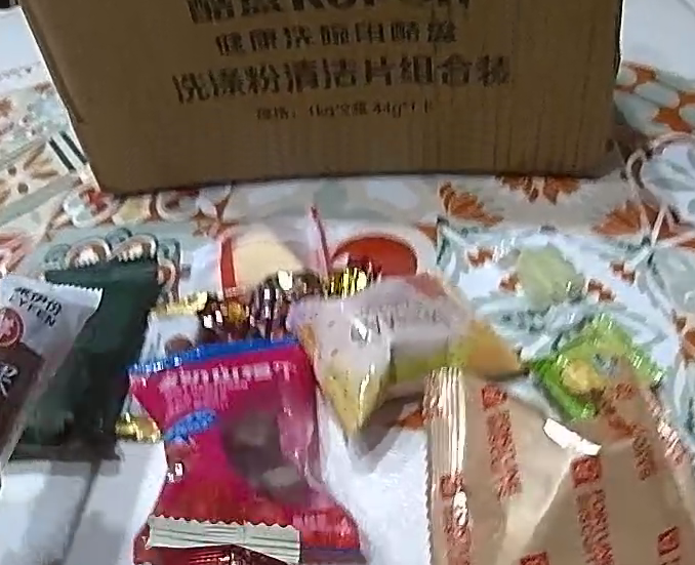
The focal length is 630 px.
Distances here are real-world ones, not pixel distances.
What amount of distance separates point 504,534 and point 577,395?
0.196 feet

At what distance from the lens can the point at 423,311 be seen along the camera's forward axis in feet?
0.63

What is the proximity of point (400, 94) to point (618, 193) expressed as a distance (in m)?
0.11

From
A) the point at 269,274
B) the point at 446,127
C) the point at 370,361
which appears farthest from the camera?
the point at 446,127

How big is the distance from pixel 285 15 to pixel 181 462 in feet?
0.54

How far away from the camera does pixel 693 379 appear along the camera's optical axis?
193 millimetres

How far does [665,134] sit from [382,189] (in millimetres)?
166

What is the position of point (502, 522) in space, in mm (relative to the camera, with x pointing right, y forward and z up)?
(37, 134, -52)

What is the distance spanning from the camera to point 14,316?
0.519 feet

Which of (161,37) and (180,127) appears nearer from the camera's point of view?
(161,37)

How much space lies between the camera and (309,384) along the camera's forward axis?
187 mm

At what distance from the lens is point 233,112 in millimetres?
254

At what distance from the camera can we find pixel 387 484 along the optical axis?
17.3 centimetres

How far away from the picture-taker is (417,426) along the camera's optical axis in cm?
18.6

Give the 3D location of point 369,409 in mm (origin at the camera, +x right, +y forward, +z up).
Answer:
(6, 169, -34)

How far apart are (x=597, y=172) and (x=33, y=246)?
26.3 centimetres

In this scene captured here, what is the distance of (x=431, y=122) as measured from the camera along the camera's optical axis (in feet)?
0.84

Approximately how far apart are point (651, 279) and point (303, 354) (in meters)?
0.14

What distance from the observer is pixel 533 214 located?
256 millimetres

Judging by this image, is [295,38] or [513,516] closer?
[513,516]

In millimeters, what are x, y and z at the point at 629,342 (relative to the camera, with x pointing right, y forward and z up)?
(96, 198, -15)

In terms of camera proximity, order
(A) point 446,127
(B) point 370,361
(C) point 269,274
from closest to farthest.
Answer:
(B) point 370,361 → (C) point 269,274 → (A) point 446,127

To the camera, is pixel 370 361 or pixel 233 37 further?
pixel 233 37
